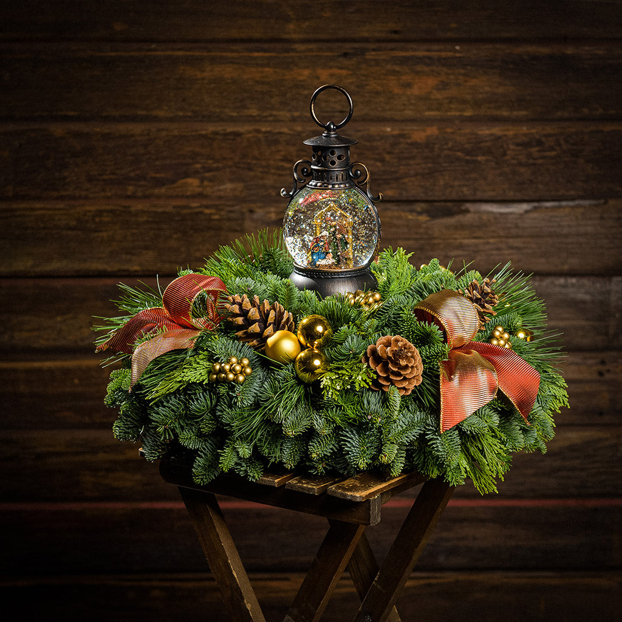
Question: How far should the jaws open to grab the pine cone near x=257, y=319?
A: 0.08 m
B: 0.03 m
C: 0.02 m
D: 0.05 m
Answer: D

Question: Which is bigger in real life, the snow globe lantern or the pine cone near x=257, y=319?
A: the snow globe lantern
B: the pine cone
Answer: A

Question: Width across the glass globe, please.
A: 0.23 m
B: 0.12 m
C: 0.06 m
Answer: B

